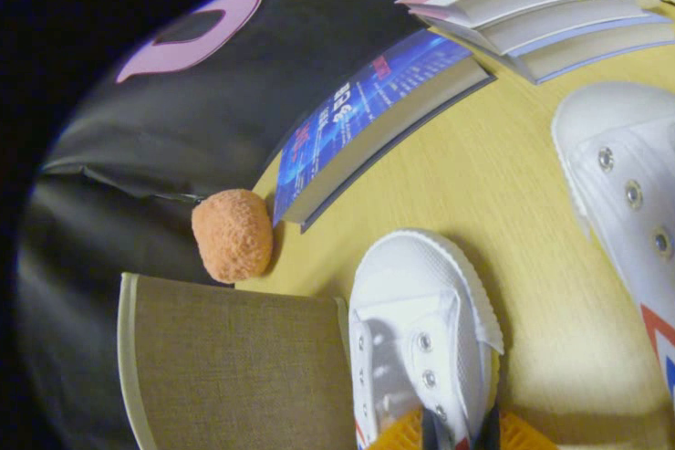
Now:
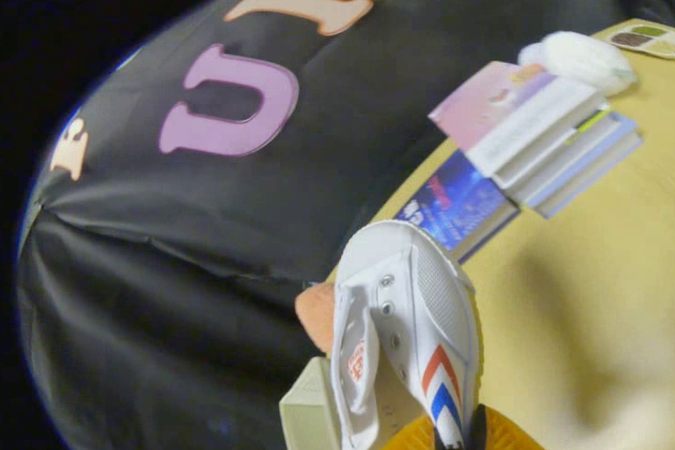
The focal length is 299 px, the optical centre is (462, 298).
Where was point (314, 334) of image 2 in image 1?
[203, 250]
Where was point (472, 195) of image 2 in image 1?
[424, 57]
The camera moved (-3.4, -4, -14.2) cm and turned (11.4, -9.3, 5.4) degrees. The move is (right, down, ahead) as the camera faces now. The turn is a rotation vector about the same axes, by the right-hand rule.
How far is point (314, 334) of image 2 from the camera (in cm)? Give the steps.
In image 1: (203, 250)
Lens distortion: too large to triangulate
Estimated depth ≈ 47.3 cm
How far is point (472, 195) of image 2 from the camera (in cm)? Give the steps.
In image 1: (424, 57)
Lens distortion: too large to triangulate
Estimated depth ≈ 35.8 cm
